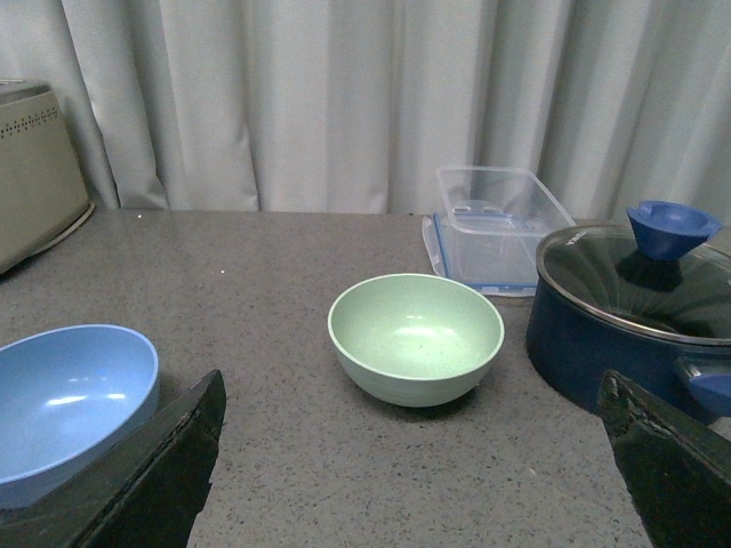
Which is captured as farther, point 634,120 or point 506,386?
point 634,120

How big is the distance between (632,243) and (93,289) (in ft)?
1.80

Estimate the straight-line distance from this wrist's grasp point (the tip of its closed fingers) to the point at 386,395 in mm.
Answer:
231

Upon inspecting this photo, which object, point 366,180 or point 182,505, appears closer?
point 182,505

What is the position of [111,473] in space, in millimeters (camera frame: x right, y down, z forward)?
(-39, 30, 69)

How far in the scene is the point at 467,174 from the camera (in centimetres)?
67.4

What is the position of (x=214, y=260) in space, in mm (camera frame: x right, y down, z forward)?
(-191, -24, 570)

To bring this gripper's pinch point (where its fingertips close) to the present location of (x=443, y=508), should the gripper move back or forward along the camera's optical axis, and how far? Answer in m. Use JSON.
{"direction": "forward", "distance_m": 0.183}

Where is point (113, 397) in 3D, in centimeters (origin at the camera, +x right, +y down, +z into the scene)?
(-19.8, 9.3, 35.4)

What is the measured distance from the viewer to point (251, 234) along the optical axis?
0.64 m

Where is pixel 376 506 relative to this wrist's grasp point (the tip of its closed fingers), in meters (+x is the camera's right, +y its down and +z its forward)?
(-0.001, 0.120, 0.184)

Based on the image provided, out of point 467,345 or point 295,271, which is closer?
point 467,345

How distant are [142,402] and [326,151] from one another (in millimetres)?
453

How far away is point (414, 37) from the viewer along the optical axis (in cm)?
58.7

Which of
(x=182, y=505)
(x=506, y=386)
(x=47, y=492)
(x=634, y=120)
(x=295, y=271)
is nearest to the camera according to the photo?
(x=182, y=505)

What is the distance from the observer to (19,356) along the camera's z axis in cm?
34.0

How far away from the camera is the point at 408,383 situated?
0.30m

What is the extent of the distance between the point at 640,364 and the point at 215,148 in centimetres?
57.6

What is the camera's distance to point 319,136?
0.64 metres

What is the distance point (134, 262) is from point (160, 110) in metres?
0.23

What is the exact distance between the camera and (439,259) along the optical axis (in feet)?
1.79

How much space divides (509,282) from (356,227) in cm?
24.5

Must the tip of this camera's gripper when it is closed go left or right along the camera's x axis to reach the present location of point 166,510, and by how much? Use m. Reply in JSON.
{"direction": "left", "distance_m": 0.042}

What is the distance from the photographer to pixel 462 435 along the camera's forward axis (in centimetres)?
33.4

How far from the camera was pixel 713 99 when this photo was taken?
1.928ft

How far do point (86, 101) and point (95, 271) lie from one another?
9.78 inches

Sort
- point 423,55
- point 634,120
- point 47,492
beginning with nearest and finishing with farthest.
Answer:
point 47,492
point 423,55
point 634,120
